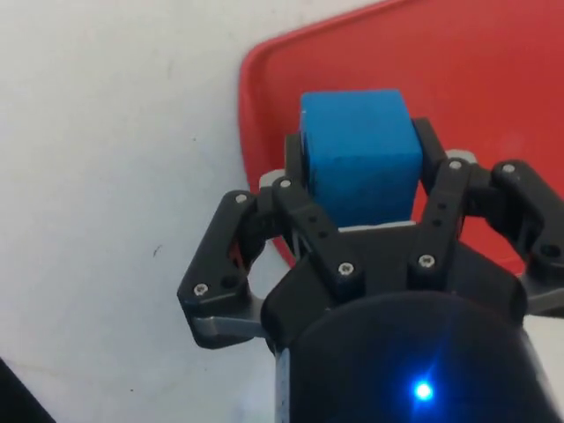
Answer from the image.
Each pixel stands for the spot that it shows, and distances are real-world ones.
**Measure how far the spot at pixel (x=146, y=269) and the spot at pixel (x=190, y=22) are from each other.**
Roughly 23.4 cm

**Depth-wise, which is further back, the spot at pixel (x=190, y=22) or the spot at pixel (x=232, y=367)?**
The spot at pixel (x=232, y=367)

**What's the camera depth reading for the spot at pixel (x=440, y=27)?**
Roughly 35.7 cm

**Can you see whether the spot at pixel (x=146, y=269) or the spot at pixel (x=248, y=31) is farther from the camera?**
The spot at pixel (x=146, y=269)

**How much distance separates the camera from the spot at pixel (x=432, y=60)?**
Roughly 37.0 cm

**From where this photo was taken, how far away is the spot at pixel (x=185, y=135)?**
Roughly 41.5 cm

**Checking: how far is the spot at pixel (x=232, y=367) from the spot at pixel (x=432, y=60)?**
Roughly 37.5 cm

